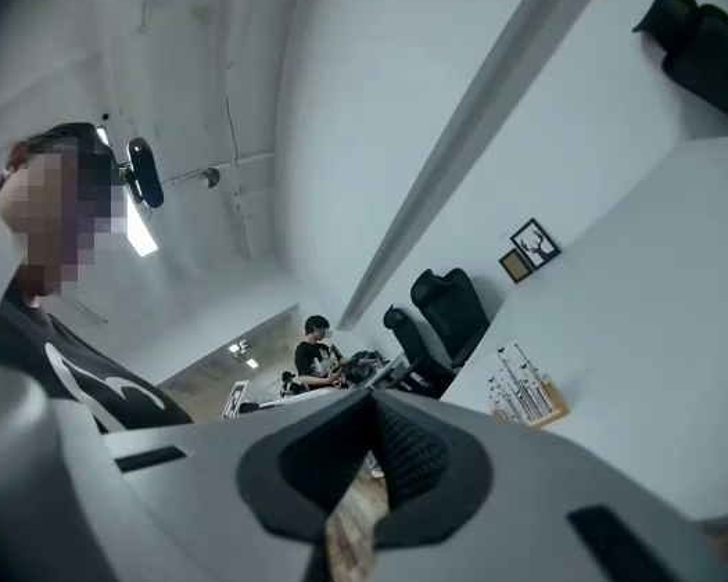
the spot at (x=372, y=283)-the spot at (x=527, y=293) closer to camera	the spot at (x=527, y=293)
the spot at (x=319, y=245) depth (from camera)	1.93 m
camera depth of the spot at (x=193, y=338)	2.14 m
